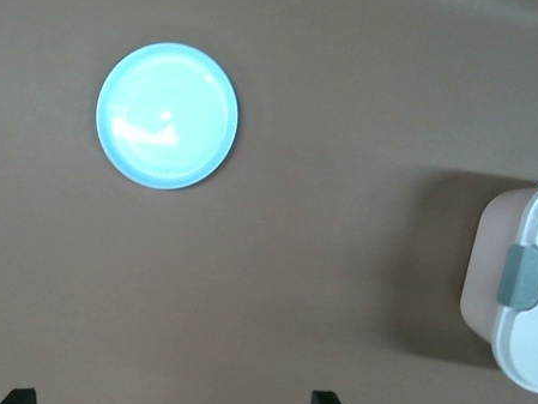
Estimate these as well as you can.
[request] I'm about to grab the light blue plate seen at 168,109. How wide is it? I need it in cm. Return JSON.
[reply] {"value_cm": 18.6}
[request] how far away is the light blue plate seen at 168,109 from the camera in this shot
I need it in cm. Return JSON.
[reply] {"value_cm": 61.6}
